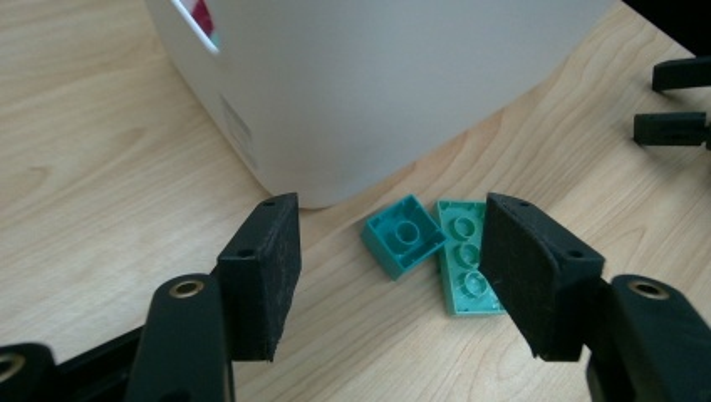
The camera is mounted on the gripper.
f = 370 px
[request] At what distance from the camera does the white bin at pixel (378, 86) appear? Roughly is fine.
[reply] About 12 cm.
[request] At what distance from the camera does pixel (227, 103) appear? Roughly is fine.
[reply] About 15 cm.
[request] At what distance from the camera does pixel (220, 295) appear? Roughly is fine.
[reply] About 7 cm.
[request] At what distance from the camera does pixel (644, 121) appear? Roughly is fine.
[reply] About 26 cm.
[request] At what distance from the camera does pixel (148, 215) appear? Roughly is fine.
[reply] About 19 cm.
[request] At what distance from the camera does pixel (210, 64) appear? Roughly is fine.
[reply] About 14 cm.
